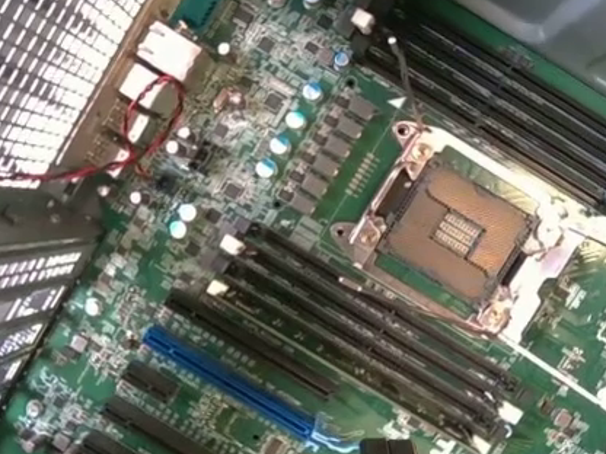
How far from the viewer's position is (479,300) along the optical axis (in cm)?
26.4

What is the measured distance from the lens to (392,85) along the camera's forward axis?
26.8 cm

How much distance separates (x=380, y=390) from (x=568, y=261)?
0.345 feet

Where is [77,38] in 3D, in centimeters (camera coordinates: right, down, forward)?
(-8.0, -6.7, 21.1)

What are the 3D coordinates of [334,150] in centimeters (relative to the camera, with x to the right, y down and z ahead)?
(1.5, -3.5, 26.5)

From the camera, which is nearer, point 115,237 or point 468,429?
point 468,429

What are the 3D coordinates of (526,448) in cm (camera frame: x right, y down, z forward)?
(10.8, 10.8, 26.8)

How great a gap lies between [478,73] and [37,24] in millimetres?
181

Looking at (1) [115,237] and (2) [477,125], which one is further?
(1) [115,237]

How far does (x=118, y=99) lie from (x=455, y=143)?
154mm

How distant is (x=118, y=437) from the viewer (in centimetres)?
28.4

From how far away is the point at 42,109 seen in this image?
216 mm

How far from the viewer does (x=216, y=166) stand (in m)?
0.276

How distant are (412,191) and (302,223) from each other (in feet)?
0.178

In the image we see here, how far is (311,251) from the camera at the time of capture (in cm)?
27.3

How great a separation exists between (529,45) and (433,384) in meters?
0.165

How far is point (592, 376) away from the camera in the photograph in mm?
264

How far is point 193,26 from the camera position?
0.885 ft

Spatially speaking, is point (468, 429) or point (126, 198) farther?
point (126, 198)

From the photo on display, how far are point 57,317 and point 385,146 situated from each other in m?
0.179

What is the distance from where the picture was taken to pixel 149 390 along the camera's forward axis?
0.885 ft
